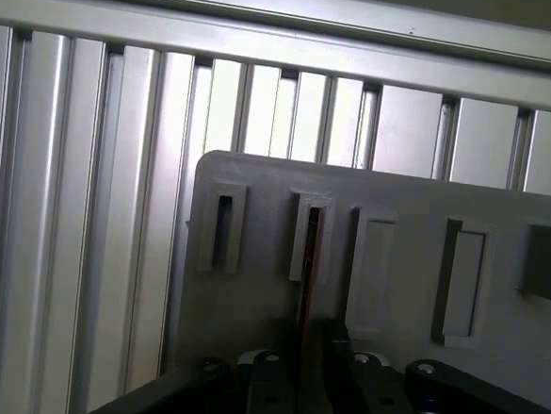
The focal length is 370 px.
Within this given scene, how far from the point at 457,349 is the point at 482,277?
0.124 ft

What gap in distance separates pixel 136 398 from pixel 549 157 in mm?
207

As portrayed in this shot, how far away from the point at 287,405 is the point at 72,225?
13.2 centimetres

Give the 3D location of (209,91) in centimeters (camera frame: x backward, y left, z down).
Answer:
(-17.2, 3.0, -5.3)

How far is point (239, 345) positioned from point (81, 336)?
0.074m

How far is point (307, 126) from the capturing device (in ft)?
0.573

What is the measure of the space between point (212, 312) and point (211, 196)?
0.053 meters

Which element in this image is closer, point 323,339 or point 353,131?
point 323,339

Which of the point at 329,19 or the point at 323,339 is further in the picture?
the point at 329,19

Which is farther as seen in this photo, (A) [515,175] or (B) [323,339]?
(A) [515,175]

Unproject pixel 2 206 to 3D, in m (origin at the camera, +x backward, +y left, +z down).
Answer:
(-0.166, 0.122, 0.000)

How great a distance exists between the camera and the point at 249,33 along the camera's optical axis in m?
0.171

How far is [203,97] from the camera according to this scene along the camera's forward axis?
17.3cm

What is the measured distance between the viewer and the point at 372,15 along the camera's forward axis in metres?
0.175

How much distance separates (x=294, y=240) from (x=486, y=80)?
123 millimetres

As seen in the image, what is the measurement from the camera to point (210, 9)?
0.564 feet

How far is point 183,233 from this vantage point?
0.172 meters

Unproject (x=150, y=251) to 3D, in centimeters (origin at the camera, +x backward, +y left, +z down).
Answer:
(-17.1, 5.8, 2.0)

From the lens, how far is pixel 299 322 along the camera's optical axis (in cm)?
16.4

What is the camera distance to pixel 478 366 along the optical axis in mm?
176

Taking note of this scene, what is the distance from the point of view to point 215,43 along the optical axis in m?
0.170
